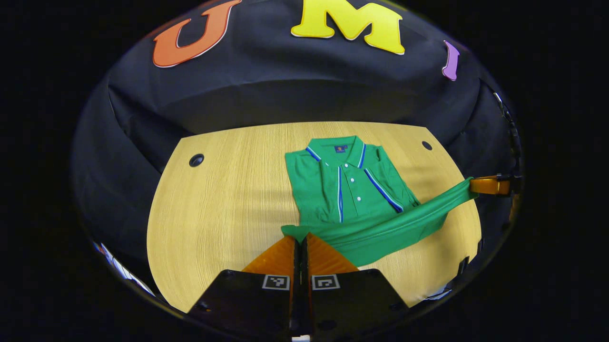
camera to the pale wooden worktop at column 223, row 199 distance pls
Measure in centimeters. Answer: approx. 28.5 cm
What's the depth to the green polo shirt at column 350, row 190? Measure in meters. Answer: approx. 0.303 m
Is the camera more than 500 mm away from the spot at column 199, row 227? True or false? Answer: false
